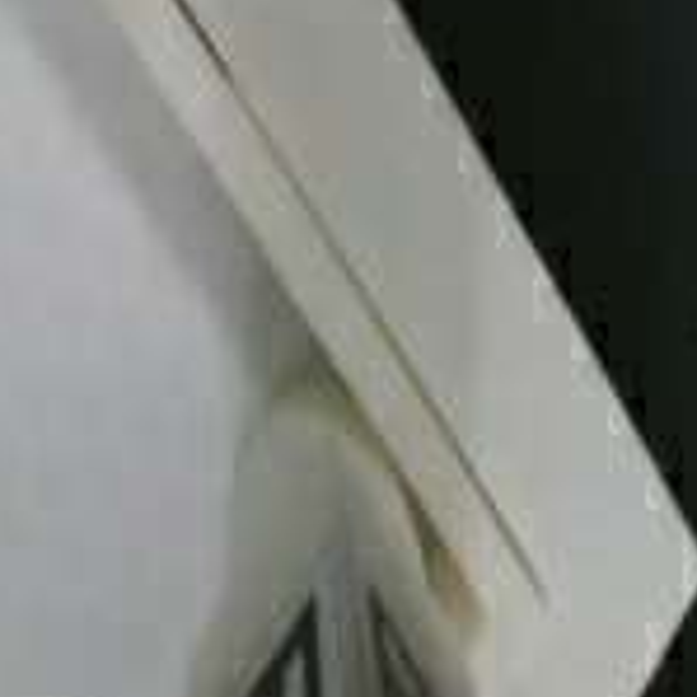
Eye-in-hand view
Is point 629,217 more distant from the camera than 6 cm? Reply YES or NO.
YES
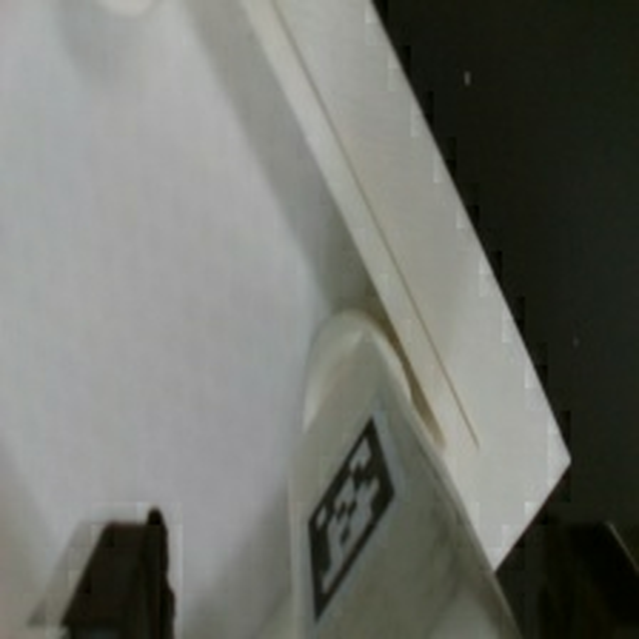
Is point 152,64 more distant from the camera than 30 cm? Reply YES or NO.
NO
